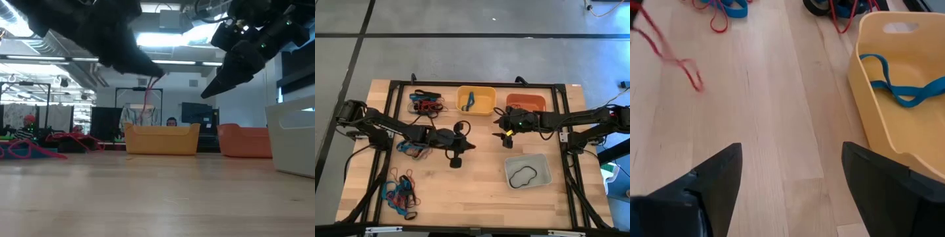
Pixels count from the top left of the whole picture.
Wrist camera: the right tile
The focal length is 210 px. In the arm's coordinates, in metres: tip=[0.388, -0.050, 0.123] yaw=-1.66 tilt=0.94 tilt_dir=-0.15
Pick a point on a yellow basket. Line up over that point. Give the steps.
Yellow basket: pixel (914, 125)
Going straight down, the gripper lands at: (768, 204)
Offset right in the image ≈ 0.186 m
Offset up in the image ≈ 0.096 m
Image right, in the arm's axes = (cos(yaw), sin(yaw)) = (cos(-1.66), sin(-1.66)) = (-0.089, -0.996)
Image up, in the arm's axes = (-sin(yaw), cos(yaw)) = (0.996, -0.089)
Move = offset right × image right + offset up × image up = 0.186 × (-0.089, -0.996) + 0.096 × (0.996, -0.089) = (0.079, -0.194) m
Goal = tip + move = (0.388, -0.050) + (0.079, -0.194) = (0.467, -0.244) m
Length of the move = √(0.079² + (-0.194)²) = 0.209 m
Lined up before the move (within 0.02 m)? 0.209 ≥ 0.02, so no
